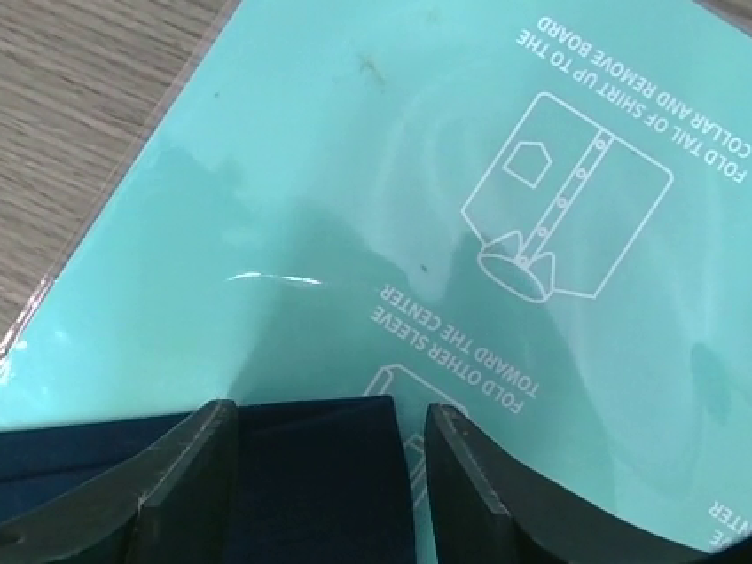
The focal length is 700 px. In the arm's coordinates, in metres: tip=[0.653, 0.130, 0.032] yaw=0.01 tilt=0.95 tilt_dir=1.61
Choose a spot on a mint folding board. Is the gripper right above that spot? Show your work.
Mint folding board: pixel (481, 125)
Where the gripper would land: (329, 419)
Gap right in the picture ≈ 0.034 m
Gap up in the picture ≈ 0.065 m
Picture right, in the arm's axes = (cos(yaw), sin(yaw)) = (cos(0.01), sin(0.01)) = (1.000, 0.010)
Picture up, in the arm's axes = (-sin(yaw), cos(yaw)) = (-0.010, 1.000)
Move = gap right · picture right + gap up · picture up = 0.034 · (1.000, 0.010) + 0.065 · (-0.010, 1.000) = (0.033, 0.065) m
Target = tip + move = (0.653, 0.130) + (0.033, 0.065) = (0.686, 0.195) m
Length of the move = √(0.033² + 0.065²) = 0.073 m
Lined up (within 0.02 m)? 0.073 ≥ 0.02, so no
